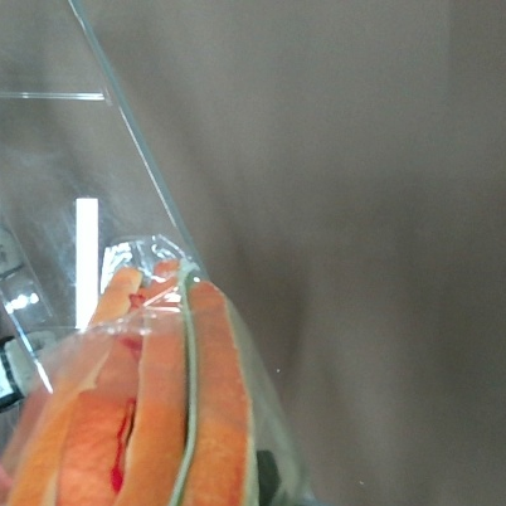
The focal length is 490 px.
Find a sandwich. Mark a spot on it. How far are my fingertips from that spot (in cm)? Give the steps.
Where the fingertips would meet: at (169, 469), depth ≈ 15.5 cm
Sandwich: at (145, 427), depth ≈ 10.6 cm
Forward = object depth − fingertip depth = 10.6 − 15.5 = -4.9 cm
Right of the fingertips ≈ -0.2 cm
Down from the fingertips ≈ -2.6 cm
Straight-line distance = √(forward² + right² + down²) = √((-4.9)² + (-0.2)² + (-2.6)²) = 5.6 cm
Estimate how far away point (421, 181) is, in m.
0.323
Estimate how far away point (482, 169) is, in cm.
32.1
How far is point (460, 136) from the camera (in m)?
0.319
